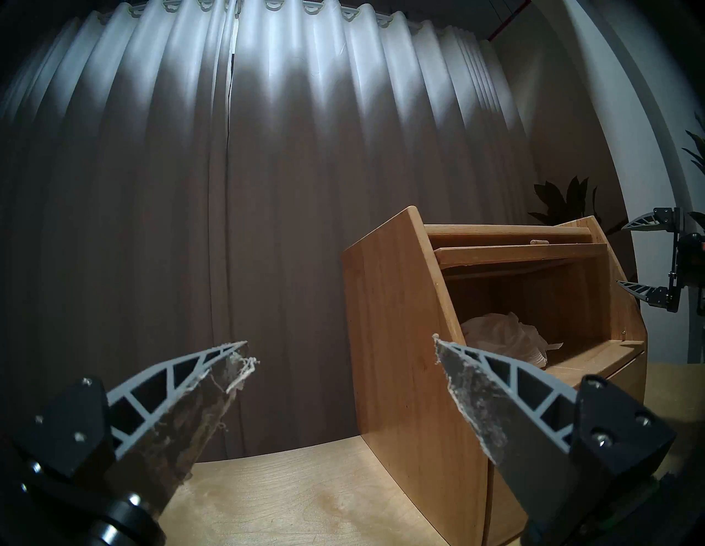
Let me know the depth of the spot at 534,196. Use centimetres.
Depth: 159.0cm.
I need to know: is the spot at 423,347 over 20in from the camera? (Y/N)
N.
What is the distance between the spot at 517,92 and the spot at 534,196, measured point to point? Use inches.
34.0in
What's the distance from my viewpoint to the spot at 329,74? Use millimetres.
Approximately 1319mm.
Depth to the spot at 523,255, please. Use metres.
I'd estimate 0.321m.
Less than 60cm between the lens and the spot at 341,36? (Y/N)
N.
